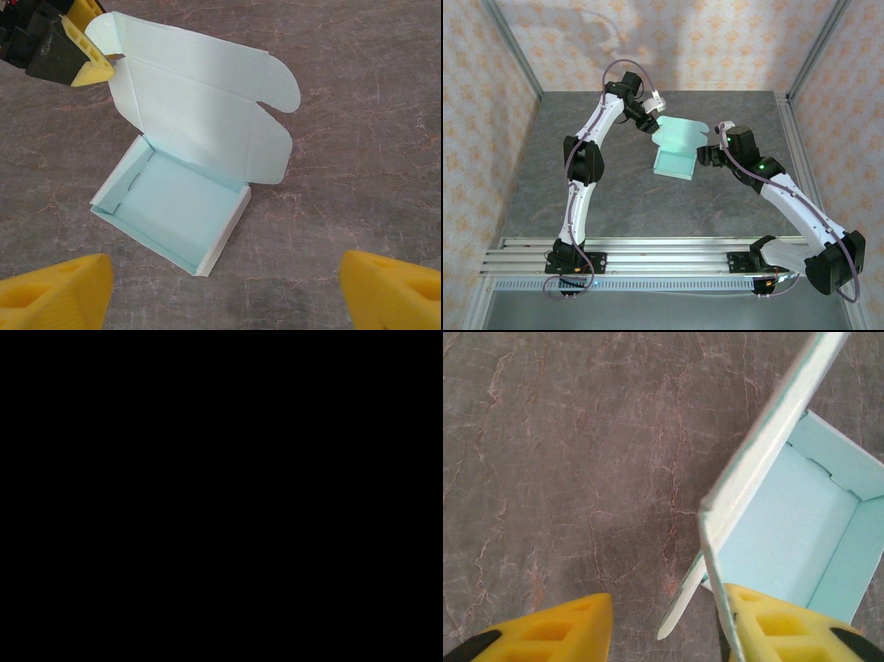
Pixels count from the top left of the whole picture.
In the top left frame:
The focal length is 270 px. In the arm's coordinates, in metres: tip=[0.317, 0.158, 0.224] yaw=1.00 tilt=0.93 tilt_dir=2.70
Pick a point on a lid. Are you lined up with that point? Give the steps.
Lid: at (200, 89)
Spot straight below the gripper: (259, 285)
Gap right in the picture: about -0.033 m
Gap up in the picture: about 0.146 m
Picture right, in the arm's axes = (cos(yaw), sin(yaw)) = (cos(1.00), sin(1.00)) = (0.540, 0.841)
Picture up, in the arm's axes = (-sin(yaw), cos(yaw)) = (-0.841, 0.540)
Move = gap right * picture right + gap up * picture up = -0.033 * (0.540, 0.841) + 0.146 * (-0.841, 0.540) = (-0.141, 0.051) m
New position = tip + move = (0.317, 0.158) + (-0.141, 0.051) = (0.176, 0.209) m
Length of the move = sqrt((-0.141)^2 + 0.051^2) = 0.150 m
Lined up (within 0.02 m)? 0.150 >= 0.02, so no
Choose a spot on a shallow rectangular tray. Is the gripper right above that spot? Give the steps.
Shallow rectangular tray: at (179, 206)
Spot straight below the gripper: (259, 285)
Gap right in the picture: about -0.091 m
Gap up in the picture: about 0.088 m
Picture right, in the arm's axes = (cos(yaw), sin(yaw)) = (cos(1.00), sin(1.00)) = (0.540, 0.841)
Picture up, in the arm's axes = (-sin(yaw), cos(yaw)) = (-0.841, 0.540)
Move = gap right * picture right + gap up * picture up = -0.091 * (0.540, 0.841) + 0.088 * (-0.841, 0.540) = (-0.123, -0.029) m
New position = tip + move = (0.317, 0.158) + (-0.123, -0.029) = (0.194, 0.129) m
Length of the move = sqrt((-0.123)^2 + (-0.029)^2) = 0.126 m
Lined up (within 0.02 m)? 0.126 >= 0.02, so no
